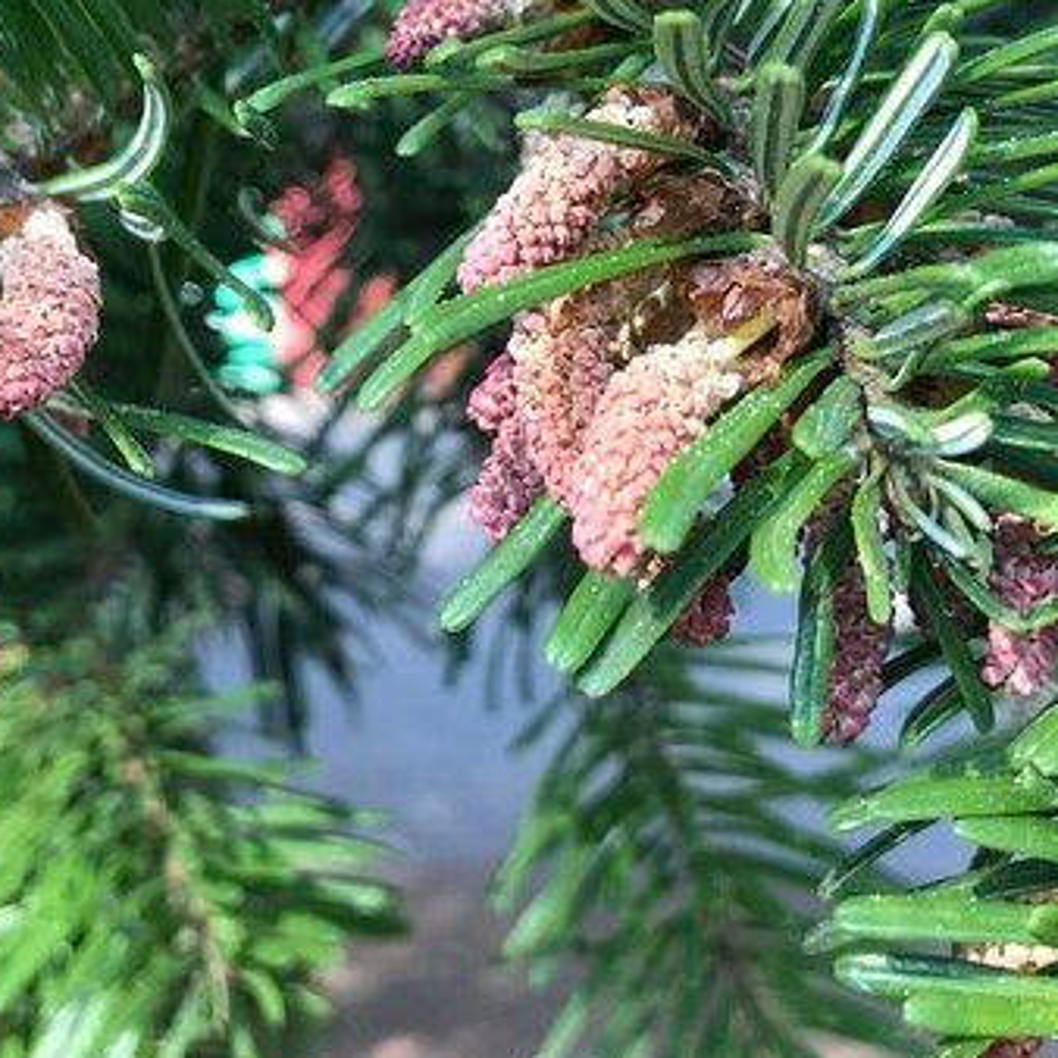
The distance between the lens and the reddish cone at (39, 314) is 7.4 in.
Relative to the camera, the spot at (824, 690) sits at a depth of 7.1 in.
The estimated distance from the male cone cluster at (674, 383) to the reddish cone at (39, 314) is 1.7 in.
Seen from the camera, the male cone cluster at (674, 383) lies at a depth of 7.1 in.
